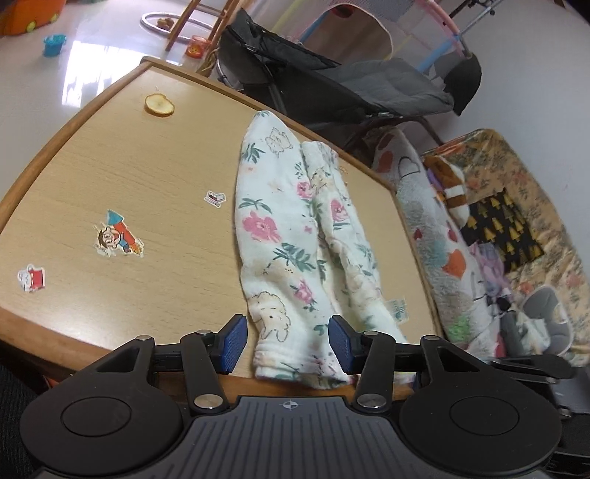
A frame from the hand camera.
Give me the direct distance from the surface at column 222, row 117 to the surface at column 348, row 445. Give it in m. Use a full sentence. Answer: The surface at column 348, row 445 lies at a distance from the surface at column 222, row 117 of about 0.349 m.
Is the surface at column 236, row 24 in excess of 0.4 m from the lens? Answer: Yes
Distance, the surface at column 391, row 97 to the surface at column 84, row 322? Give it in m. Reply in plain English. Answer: Straight-line distance, the surface at column 391, row 97 to the surface at column 84, row 322: 1.061 m.
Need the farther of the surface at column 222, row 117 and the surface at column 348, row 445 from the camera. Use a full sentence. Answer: Comparing how far the surface at column 222, row 117 and the surface at column 348, row 445 are from the camera, the farther is the surface at column 222, row 117.
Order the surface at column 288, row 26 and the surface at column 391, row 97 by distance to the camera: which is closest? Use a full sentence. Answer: Checking the surface at column 288, row 26 against the surface at column 391, row 97, the one with less depth is the surface at column 391, row 97.
